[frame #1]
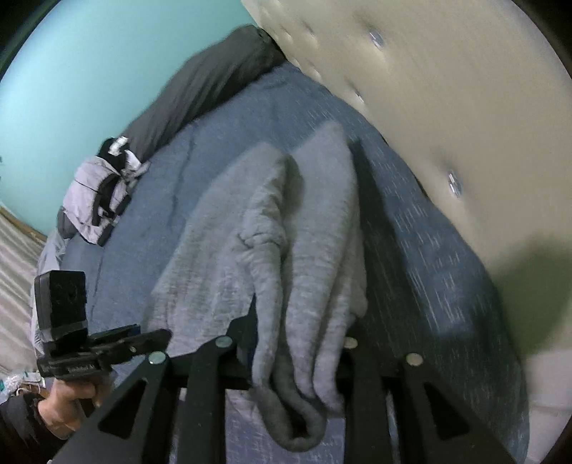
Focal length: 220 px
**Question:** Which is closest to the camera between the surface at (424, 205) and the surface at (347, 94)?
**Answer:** The surface at (424, 205)

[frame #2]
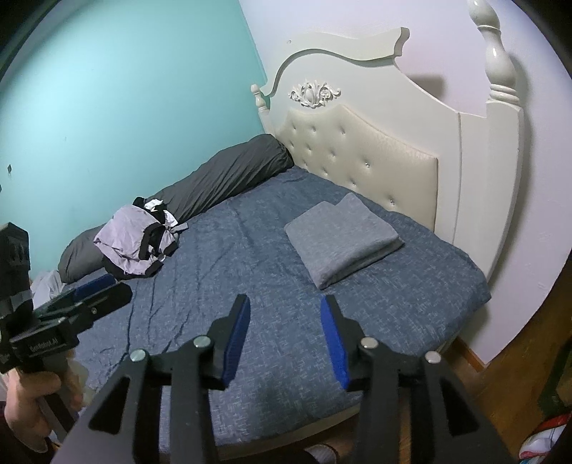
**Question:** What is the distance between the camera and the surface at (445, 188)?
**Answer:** 0.392 m

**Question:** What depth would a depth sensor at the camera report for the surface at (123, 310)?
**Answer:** 0.664 m

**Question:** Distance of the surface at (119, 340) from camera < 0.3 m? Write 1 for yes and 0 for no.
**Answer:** 0

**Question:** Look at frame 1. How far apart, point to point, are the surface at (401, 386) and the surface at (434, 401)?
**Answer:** 0.015 m

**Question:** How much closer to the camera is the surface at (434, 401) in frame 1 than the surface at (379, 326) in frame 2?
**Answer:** 0.320 m

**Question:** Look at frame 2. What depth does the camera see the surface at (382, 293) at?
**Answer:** 0.416 m

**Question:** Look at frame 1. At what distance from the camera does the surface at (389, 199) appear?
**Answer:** 0.183 m

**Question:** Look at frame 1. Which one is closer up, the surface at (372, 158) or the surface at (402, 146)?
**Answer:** The surface at (402, 146)

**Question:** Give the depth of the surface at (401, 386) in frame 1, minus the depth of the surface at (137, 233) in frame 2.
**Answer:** -0.801 m

